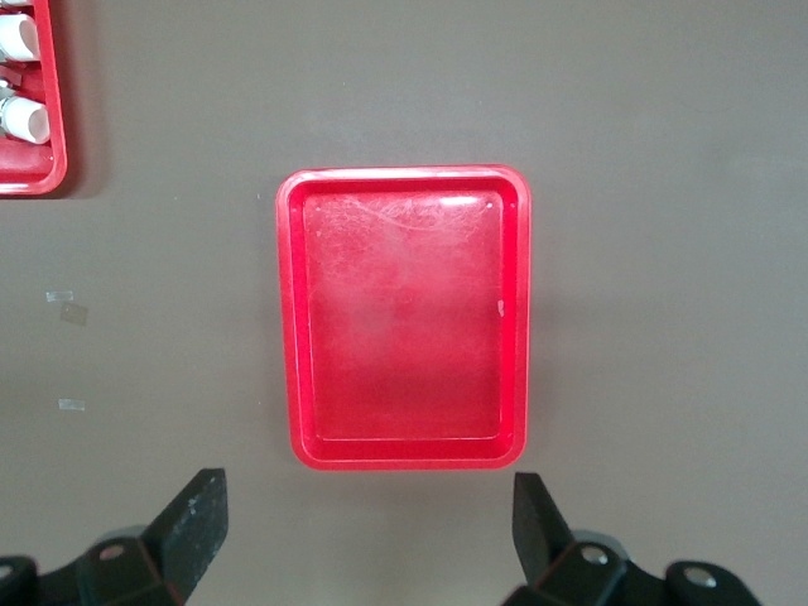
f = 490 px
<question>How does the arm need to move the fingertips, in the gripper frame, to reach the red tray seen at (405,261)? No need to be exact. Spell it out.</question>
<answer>Right one inch, then up two inches, then forward fifteen inches</answer>
